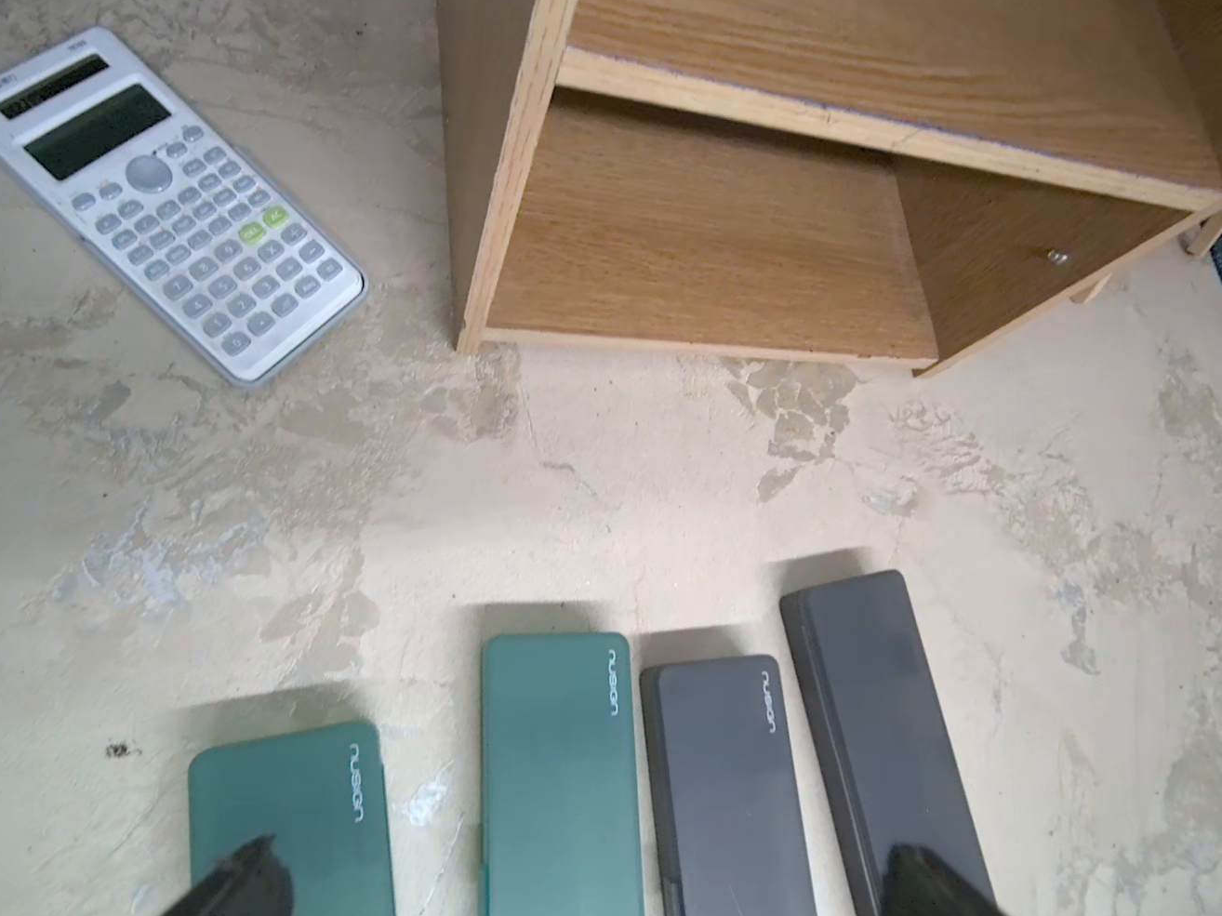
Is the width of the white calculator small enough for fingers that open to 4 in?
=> yes
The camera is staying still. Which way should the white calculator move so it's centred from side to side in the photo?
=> right
